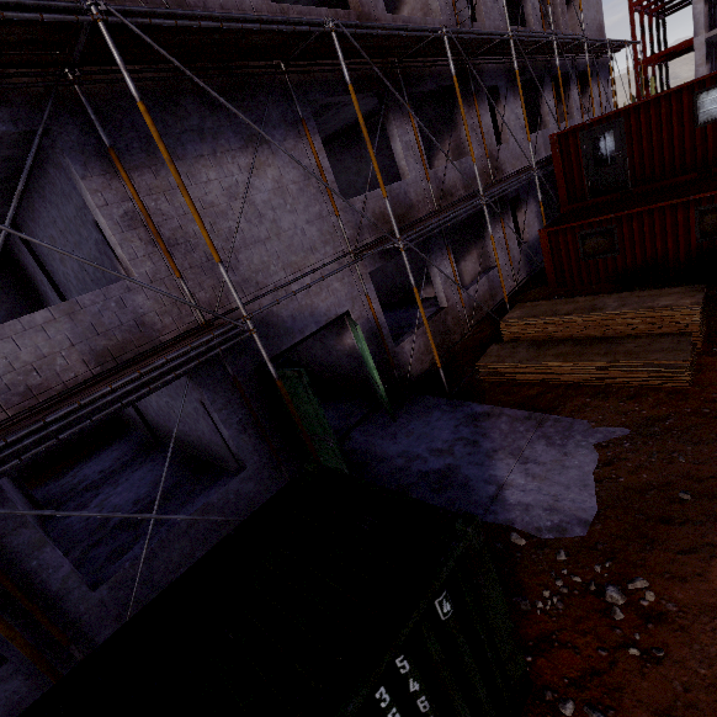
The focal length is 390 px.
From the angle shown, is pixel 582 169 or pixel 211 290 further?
pixel 582 169

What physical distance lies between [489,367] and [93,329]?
330 inches

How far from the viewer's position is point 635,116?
39.1ft

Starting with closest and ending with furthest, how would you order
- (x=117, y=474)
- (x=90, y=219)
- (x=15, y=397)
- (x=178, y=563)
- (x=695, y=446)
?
(x=15, y=397)
(x=695, y=446)
(x=178, y=563)
(x=90, y=219)
(x=117, y=474)

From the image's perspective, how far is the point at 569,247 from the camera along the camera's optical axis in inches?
493

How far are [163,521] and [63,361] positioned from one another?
196 inches

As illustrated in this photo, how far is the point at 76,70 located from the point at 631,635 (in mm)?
10193

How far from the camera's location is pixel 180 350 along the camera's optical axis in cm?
532

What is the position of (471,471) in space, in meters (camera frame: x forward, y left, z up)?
(7.38, -2.15, -2.15)

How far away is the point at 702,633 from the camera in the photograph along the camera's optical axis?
3999 mm

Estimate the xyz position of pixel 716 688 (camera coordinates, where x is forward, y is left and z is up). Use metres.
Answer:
(3.65, -3.48, -3.20)

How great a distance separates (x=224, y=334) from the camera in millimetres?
5760

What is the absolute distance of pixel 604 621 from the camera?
4488mm

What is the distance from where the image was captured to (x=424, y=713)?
9.59 feet

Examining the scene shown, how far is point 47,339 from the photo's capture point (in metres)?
5.77

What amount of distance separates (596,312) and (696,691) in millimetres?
7394

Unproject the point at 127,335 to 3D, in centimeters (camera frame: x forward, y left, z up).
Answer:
(646, 369, 36)

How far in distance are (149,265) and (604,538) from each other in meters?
8.14

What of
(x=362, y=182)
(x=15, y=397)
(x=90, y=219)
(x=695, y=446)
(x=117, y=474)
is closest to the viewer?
(x=15, y=397)

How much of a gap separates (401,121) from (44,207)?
9.05 meters

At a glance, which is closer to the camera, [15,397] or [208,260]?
[15,397]

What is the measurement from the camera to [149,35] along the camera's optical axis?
5.67 m
